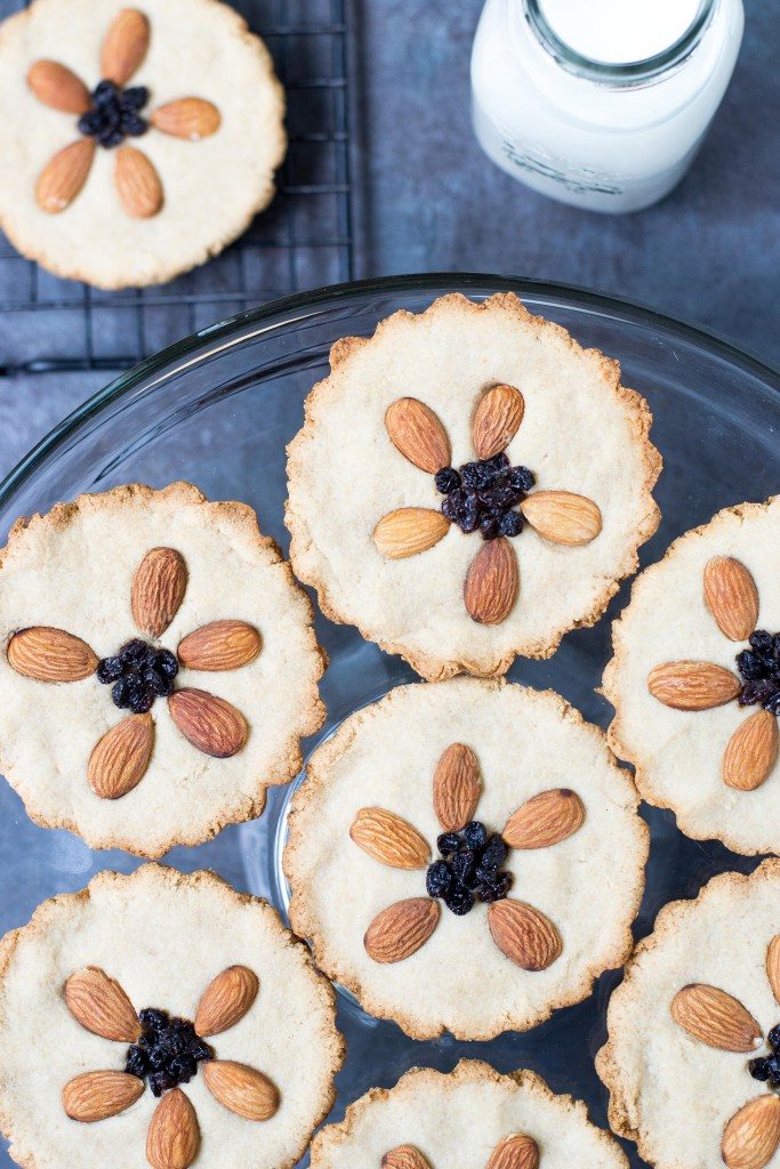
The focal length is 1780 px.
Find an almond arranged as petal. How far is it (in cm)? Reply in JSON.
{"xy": [692, 685], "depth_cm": 45.7}
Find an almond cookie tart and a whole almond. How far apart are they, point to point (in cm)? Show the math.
Almond cookie tart: at (469, 486), depth ≈ 46.3 cm
Whole almond: at (456, 787), depth ≈ 46.0 cm
Difference in the image plane ≈ 7.8 cm
Depth difference = 46.3 - 46.0 = 0.3 cm
Distance = √(difference in the image plane² + depth difference²) = √(7.8² + 0.3²) = 7.8 cm
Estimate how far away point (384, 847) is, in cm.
45.8
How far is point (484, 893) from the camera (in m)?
0.459
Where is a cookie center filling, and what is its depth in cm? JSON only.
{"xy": [485, 496], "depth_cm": 46.2}
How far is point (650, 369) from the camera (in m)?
0.489
